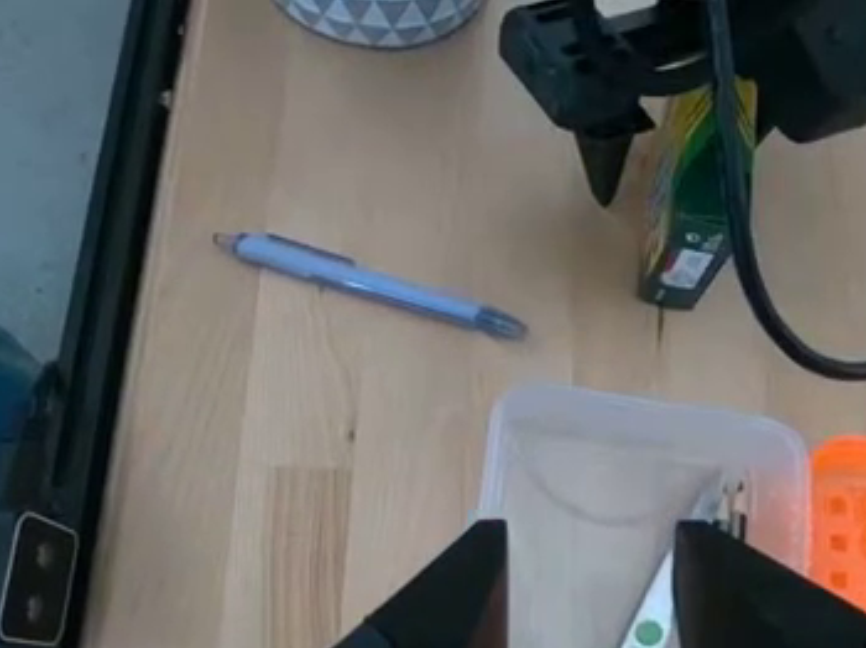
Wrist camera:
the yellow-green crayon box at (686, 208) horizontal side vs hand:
right
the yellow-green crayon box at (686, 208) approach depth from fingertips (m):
0.25
